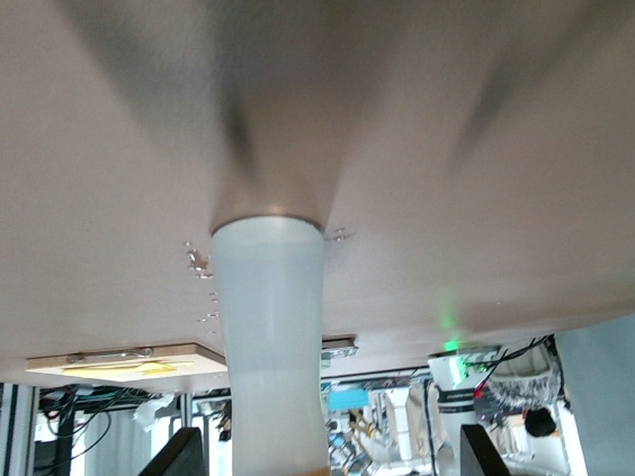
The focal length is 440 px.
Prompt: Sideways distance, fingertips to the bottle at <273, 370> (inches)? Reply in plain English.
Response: 1.4 inches to the left, approximately.

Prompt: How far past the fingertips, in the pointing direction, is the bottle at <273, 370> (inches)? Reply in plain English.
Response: The bottle at <273, 370>: 2.7 inches.

